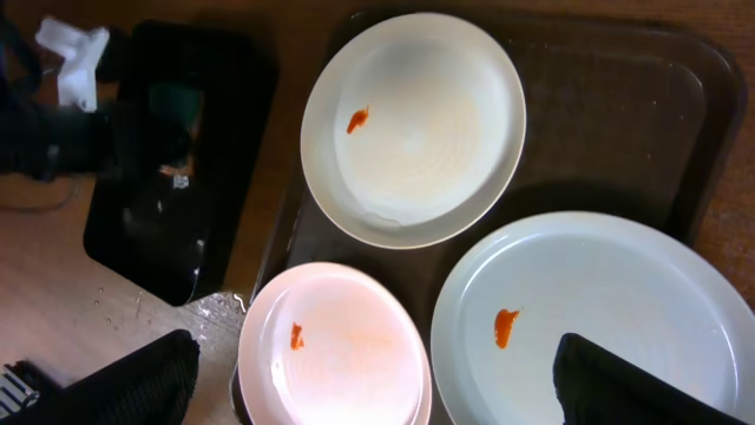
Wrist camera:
(1) Would the gripper still be short of the plate seen at (413, 125) after advancing 6.7 in in the direction it points? (yes/no)
Solution: yes
(2) Work out how far left or right the wet tray seen at (635, 92) is from the claw. A rough figure will do.
Solution: 7 in to the right, approximately.
(3) Tell me whether the plate seen at (413, 125) is left or right of the end effector.
Solution: Right, judging by the image.
(4) If the gripper moves 10 in in the direction it points, is it still short of the wet tray seen at (635, 92), or not? (yes/no)
Solution: no
